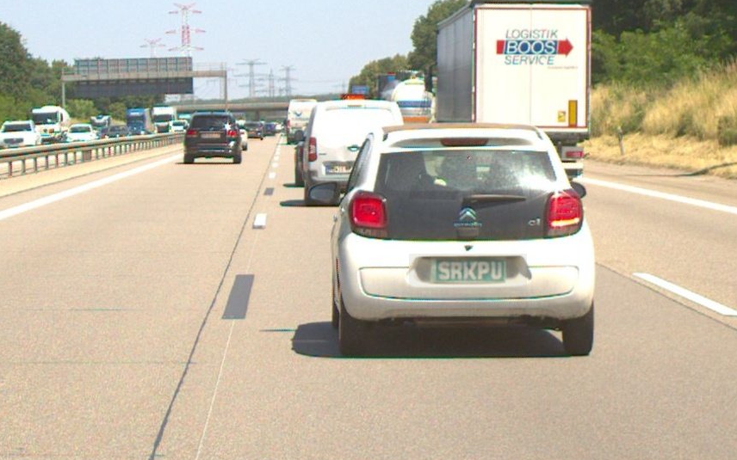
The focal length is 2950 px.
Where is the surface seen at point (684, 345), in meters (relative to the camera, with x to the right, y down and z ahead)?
(2.01, 0.73, 18.93)

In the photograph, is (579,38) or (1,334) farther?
(579,38)

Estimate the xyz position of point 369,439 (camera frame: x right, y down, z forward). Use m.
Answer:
(0.01, 0.96, 13.60)

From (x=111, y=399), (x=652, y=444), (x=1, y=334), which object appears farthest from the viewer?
(x=1, y=334)

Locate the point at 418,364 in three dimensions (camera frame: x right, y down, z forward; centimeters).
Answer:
(29, 79, 1748)

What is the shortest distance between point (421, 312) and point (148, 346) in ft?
8.25

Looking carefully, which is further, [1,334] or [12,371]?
[1,334]

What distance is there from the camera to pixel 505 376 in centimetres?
1675

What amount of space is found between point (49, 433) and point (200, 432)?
2.31 ft

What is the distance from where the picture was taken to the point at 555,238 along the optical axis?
55.8 ft

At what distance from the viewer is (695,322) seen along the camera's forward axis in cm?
2064

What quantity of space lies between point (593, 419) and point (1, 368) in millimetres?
4138

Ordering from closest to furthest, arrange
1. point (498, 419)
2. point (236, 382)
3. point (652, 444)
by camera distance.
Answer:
point (652, 444), point (498, 419), point (236, 382)

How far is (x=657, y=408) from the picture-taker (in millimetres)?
14859

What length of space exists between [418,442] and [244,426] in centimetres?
114

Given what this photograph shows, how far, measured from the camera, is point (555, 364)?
17542mm

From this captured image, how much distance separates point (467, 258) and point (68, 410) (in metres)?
3.15

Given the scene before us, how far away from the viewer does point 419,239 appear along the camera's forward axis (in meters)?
16.9

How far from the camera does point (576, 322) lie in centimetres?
1702

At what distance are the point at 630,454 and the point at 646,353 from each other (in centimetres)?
508

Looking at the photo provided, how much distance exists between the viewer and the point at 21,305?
22.5 m

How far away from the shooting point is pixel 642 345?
62.3 ft

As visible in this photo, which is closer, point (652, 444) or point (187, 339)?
point (652, 444)
